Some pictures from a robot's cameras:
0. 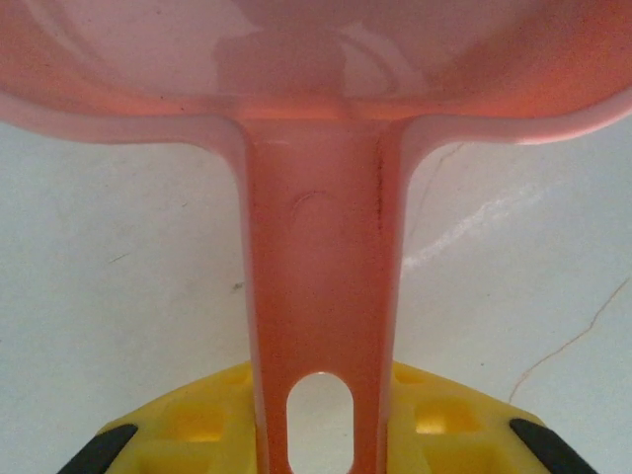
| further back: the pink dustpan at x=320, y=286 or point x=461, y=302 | Point x=461, y=302 |
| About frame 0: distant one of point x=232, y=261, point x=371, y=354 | Point x=232, y=261 |
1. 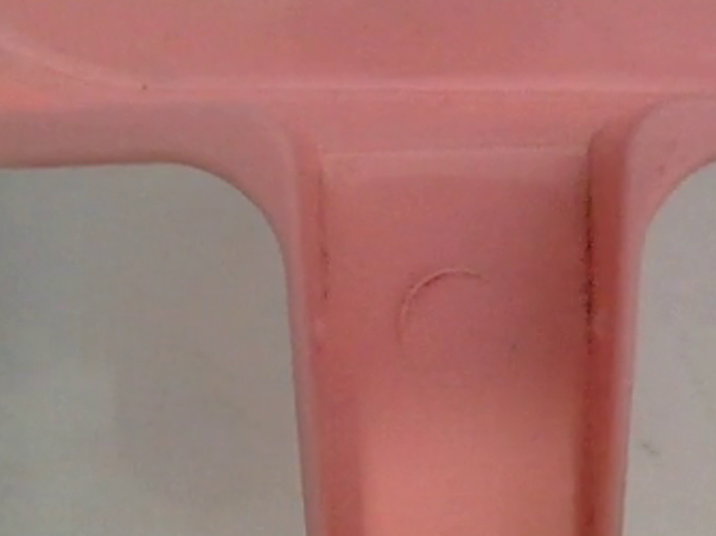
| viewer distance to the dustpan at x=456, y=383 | 0.069 meters |
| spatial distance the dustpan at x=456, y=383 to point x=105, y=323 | 0.147 meters |
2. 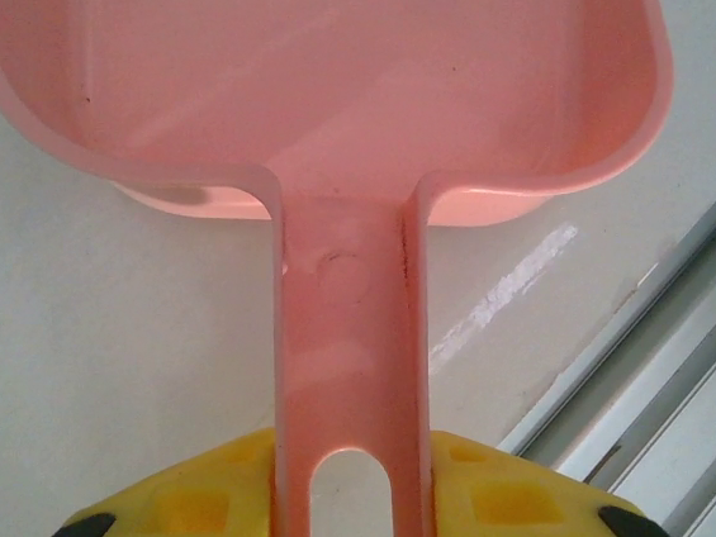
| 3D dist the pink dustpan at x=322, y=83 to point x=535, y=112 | 0.058 meters |
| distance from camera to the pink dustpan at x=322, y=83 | 0.134 meters |
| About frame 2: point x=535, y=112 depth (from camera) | 0.137 meters |
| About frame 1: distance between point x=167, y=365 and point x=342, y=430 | 0.136 meters |
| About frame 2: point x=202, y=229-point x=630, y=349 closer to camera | Point x=202, y=229 |
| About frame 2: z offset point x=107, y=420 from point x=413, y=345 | 0.039 meters |
